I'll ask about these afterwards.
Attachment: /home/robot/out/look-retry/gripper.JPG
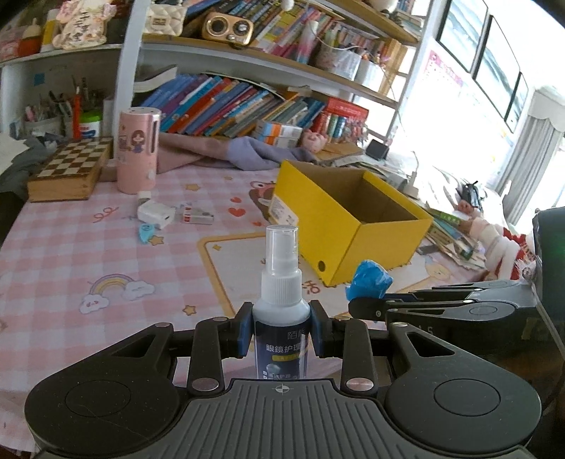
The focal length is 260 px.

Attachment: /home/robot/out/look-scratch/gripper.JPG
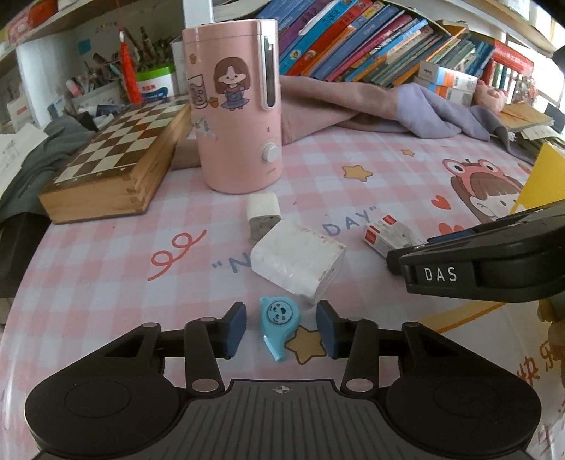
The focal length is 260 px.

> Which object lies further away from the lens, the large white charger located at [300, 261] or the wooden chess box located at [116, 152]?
wooden chess box
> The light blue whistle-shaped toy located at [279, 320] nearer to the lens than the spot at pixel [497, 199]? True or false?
true
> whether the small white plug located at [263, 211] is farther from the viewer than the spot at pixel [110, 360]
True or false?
true
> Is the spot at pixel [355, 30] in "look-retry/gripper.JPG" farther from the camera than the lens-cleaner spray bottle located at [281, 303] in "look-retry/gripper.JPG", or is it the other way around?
spot at pixel [355, 30] in "look-retry/gripper.JPG"
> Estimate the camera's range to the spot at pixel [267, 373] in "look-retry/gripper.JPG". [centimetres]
12.6
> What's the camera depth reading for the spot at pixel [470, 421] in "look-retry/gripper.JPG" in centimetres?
3.8
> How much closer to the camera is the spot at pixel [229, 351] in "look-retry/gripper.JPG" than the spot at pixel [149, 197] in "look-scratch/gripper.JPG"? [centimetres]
15.1
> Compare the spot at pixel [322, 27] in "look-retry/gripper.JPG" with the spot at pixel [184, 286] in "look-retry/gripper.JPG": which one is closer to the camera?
spot at pixel [184, 286] in "look-retry/gripper.JPG"
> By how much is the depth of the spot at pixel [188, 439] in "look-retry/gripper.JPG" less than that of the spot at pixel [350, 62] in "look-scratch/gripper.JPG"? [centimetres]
37.1
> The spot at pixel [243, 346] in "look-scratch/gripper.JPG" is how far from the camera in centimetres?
15.5
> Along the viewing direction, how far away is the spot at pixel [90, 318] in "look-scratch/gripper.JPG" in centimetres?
16.1
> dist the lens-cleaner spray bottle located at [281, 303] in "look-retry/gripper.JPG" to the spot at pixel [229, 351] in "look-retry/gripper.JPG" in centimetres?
3.4
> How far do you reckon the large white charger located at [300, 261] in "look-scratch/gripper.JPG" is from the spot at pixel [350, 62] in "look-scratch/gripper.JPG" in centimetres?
45.2
